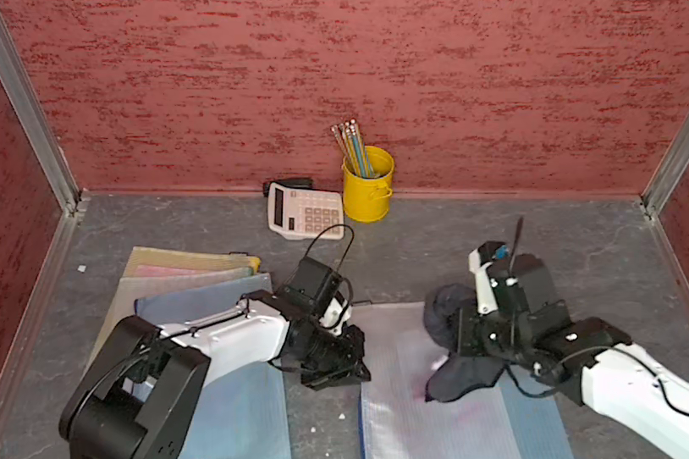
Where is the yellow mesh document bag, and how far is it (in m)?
(159, 260), 1.133 m
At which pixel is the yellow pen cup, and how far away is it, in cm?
(366, 198), 114.7 cm
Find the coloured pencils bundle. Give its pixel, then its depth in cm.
(361, 163), 113.3 cm
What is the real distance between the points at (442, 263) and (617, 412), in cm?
57.4
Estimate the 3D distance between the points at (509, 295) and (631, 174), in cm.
69.6
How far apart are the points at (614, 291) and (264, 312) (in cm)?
70.3
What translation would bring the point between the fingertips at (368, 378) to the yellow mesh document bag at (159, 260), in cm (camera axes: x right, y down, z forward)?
-37.6, -17.9, 19.4
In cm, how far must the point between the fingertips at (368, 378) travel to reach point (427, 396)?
9.5
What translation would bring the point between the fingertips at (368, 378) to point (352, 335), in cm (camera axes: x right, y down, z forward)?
-2.7, -7.5, -7.3
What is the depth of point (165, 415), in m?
0.51
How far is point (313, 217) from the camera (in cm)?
116.9
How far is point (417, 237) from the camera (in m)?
1.17
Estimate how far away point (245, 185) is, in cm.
124.9
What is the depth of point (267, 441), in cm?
89.6
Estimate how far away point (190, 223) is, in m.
1.19
